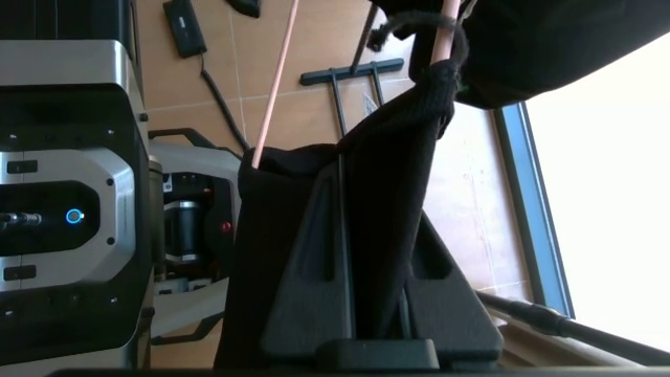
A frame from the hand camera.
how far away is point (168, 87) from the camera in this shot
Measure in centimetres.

120.1 cm

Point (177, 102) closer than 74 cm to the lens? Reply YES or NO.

NO

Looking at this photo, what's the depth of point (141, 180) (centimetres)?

37.5 cm

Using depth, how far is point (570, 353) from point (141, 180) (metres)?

1.048 m

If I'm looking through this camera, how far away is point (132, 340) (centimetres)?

32.2 cm

